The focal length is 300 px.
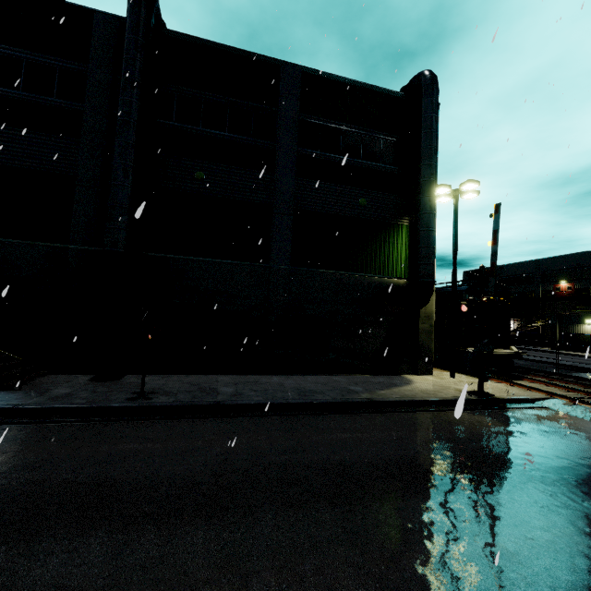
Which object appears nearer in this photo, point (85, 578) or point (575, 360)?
point (85, 578)

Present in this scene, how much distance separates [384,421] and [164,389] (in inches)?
284

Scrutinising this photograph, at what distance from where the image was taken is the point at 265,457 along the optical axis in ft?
20.3

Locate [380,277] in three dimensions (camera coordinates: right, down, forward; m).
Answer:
(4.38, -0.92, 15.14)

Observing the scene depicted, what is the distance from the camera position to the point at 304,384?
11.8 meters

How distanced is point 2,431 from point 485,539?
9663mm

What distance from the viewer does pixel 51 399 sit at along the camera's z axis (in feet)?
27.3

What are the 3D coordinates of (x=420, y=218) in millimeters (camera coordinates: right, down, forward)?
(6160, -3796, 14547)

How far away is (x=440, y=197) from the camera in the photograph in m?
16.5

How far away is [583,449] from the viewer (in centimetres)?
754

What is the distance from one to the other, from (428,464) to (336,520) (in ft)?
9.62

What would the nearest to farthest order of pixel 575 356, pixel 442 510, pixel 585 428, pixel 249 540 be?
pixel 249 540 → pixel 442 510 → pixel 585 428 → pixel 575 356

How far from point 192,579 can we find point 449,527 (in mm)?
3581

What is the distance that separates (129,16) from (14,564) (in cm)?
1638

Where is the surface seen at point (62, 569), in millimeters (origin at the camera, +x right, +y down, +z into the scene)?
(-2621, 3078, 3322)

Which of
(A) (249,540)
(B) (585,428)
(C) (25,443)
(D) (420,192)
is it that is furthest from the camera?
(D) (420,192)

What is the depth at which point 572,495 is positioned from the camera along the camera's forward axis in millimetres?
5387

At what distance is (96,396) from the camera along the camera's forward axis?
8789 mm

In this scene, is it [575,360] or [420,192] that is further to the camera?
[575,360]

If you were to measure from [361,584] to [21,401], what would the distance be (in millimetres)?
9437

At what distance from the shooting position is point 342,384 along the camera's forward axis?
12188 mm

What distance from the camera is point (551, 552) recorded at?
397cm
